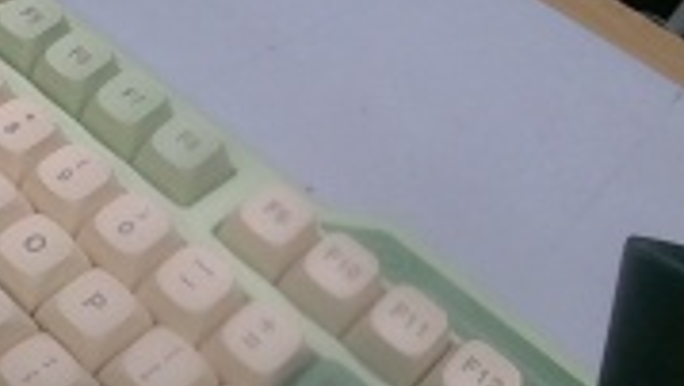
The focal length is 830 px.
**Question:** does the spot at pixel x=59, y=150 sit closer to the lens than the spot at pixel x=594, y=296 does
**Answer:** Yes.

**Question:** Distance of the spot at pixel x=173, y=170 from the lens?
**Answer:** Approx. 19.2 centimetres.

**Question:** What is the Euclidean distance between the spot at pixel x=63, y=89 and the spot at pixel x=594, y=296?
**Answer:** Approx. 17.2 centimetres.

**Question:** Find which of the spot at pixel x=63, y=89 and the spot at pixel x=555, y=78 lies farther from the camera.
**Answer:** The spot at pixel x=555, y=78.

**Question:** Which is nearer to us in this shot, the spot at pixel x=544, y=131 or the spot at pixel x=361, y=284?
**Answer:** The spot at pixel x=361, y=284.

